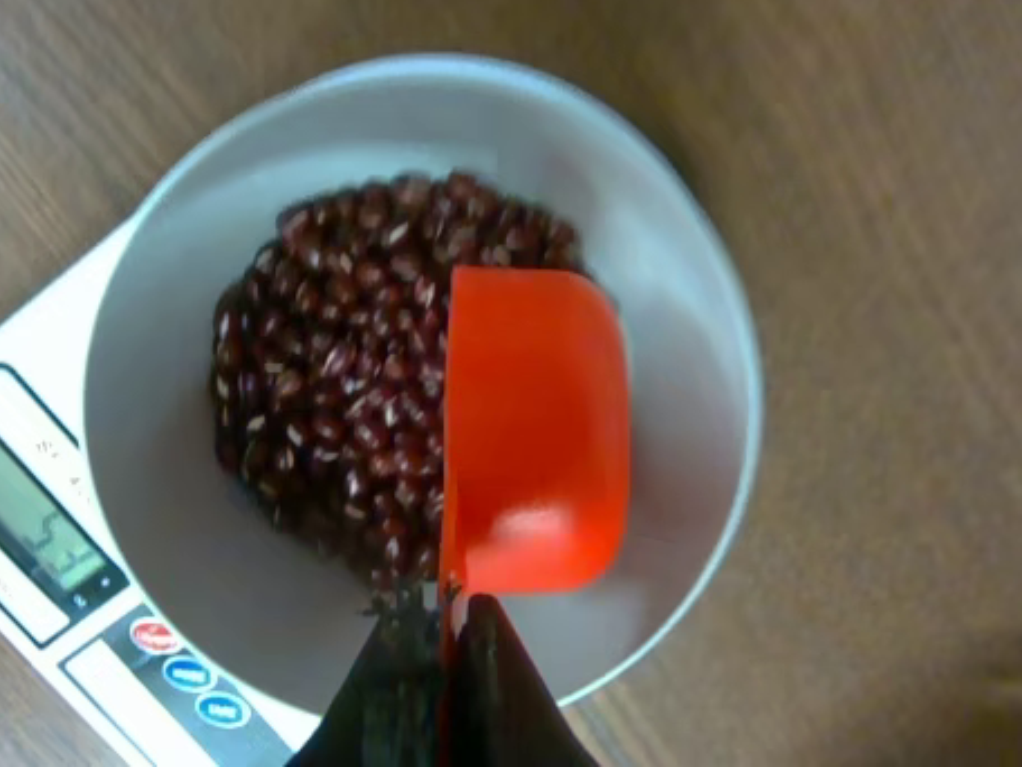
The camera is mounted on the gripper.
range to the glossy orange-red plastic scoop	106 millimetres
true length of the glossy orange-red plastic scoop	49 millimetres
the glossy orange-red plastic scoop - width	28 millimetres
